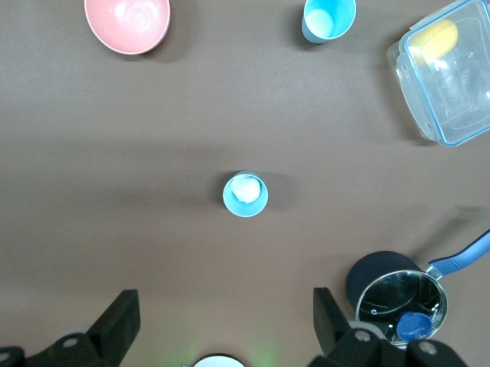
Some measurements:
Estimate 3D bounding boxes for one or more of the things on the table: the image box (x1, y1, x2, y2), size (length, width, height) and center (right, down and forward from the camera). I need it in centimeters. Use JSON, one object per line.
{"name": "blue cup", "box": [223, 171, 268, 217], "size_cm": [7.7, 7.2, 7.0], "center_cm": [0.2, 1.9, 55.2]}
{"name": "white round object", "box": [230, 177, 261, 203], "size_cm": [5.5, 4.6, 2.3], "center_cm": [0.0, 1.0, 57.5]}

